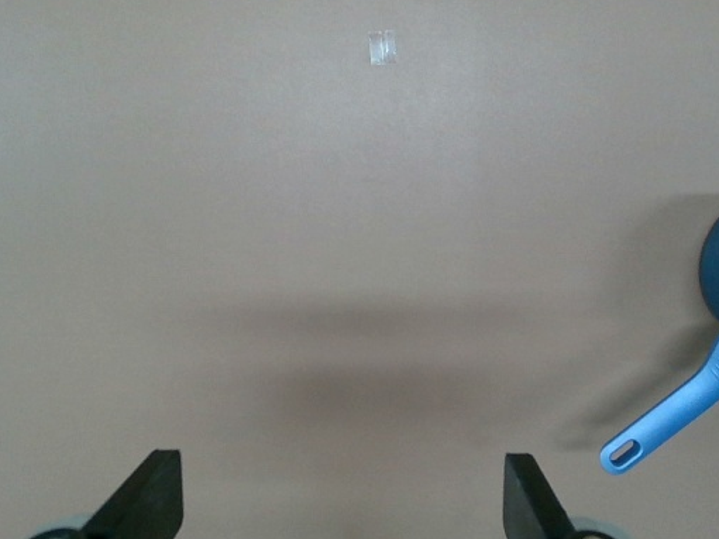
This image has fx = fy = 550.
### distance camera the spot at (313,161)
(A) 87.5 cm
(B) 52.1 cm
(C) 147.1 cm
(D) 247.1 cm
B

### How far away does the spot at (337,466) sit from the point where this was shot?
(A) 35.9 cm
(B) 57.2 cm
B

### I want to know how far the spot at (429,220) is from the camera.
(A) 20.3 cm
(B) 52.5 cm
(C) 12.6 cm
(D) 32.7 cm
B

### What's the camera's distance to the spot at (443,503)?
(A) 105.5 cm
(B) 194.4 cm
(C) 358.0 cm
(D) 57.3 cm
D

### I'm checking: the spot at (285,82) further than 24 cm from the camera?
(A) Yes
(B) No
A

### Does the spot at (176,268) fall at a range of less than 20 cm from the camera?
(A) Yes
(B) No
B

